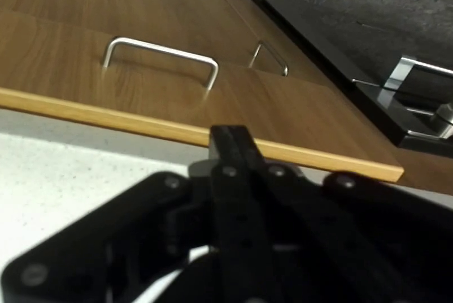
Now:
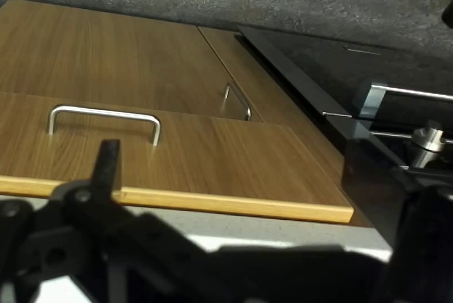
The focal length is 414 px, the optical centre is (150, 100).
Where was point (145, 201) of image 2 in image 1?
[207, 142]
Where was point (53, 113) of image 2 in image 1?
[112, 45]
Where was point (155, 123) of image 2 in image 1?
[214, 67]
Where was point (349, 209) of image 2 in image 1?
[400, 169]
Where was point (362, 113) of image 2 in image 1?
[387, 84]
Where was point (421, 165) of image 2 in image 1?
[444, 137]
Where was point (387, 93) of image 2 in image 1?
[414, 67]
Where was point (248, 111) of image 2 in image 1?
[285, 70]
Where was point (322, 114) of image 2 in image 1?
[352, 81]
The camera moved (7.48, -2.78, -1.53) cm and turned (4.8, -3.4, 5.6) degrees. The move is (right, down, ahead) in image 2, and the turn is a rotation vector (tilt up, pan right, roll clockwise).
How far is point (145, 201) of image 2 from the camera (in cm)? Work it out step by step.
In image 1: (207, 142)
Lens distortion: small
With the camera's turn undone = (207, 142) rotated by (-4.8, 3.4, -5.6) degrees = (239, 171)
Parallax in x = 239 - 145 = 94 px
Pixels from centre = 239 - 150 = 89 px
Depth = (focal length * move right - pixels from centre * move ahead) / parallax = (414 * 7.48 - 89 * (-1.53)) / 94 = (3096.72 - (-136.17)) / 94 = 3232.89 / 94 = 34.4 cm
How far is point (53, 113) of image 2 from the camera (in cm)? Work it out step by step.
In image 1: (112, 45)
Lens distortion: small
With the camera's turn undone = (112, 45) rotated by (-4.8, 3.4, -5.6) degrees = (133, 83)
Parallax in x = 133 - 53 = 80 px
Pixels from centre = 133 - 150 = -17 px
Depth = (focal length * move right - pixels from centre * move ahead) / parallax = (414 * 7.48 - (-17) * (-1.53)) / 80 = (3096.72 - 26.01) / 80 = 3070.71 / 80 = 38.4 cm
